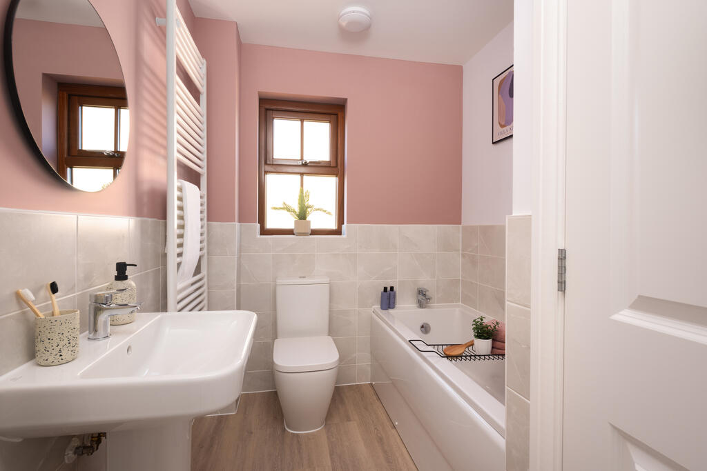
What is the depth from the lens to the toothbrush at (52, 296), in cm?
82.1
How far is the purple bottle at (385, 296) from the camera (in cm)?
253.9
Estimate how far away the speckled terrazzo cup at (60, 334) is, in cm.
77.8
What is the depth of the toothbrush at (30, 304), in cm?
76.2
